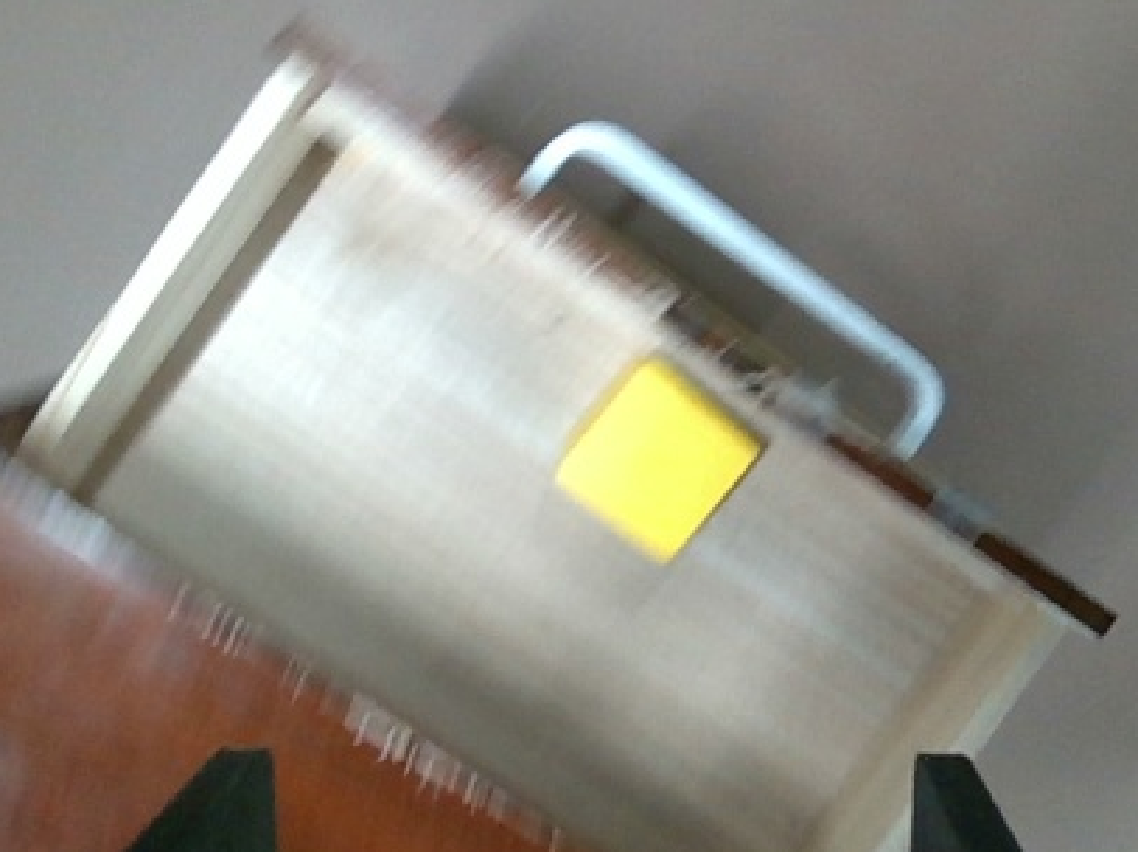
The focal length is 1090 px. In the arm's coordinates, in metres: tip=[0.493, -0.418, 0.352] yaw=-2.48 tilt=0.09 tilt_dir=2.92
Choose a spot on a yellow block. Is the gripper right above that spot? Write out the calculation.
Yellow block: pixel (660, 452)
Spot straight below the gripper: (600, 450)
Gap right in the image ≈ 0.021 m
Gap up in the image ≈ -0.001 m
Image right, in the arm's axes = (cos(yaw), sin(yaw)) = (cos(-2.48), sin(-2.48)) = (-0.789, -0.614)
Image up, in the arm's axes = (-sin(yaw), cos(yaw)) = (0.614, -0.789)
Move = gap right × image right + gap up × image up = 0.021 × (-0.789, -0.614) + (-0.001) × (0.614, -0.789) = (-0.017, -0.012) m
Goal = tip + move = (0.493, -0.418) + (-0.017, -0.012) = (0.476, -0.430) m
Distance to move = √((-0.017)² + (-0.012)²) = 0.021 m
Lined up (within 0.02 m)? 0.021 ≥ 0.02, so no
